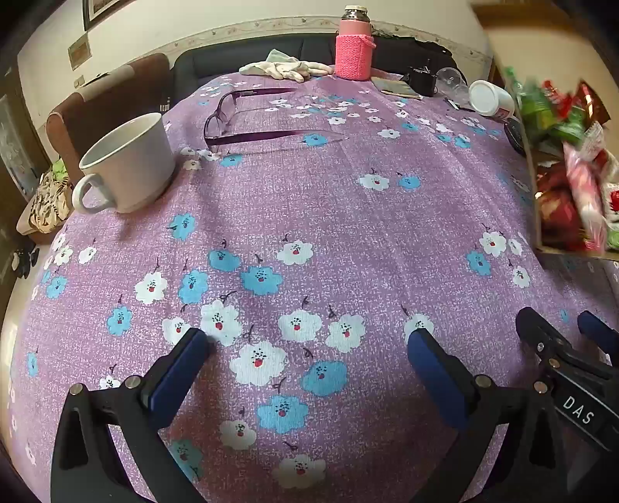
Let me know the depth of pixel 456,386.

About 0.060m

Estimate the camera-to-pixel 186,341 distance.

About 0.089m

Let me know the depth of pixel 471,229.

About 0.156m

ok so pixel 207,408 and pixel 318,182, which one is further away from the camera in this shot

Pixel 318,182

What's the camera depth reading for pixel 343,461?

About 0.077m

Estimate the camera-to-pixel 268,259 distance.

About 0.140m

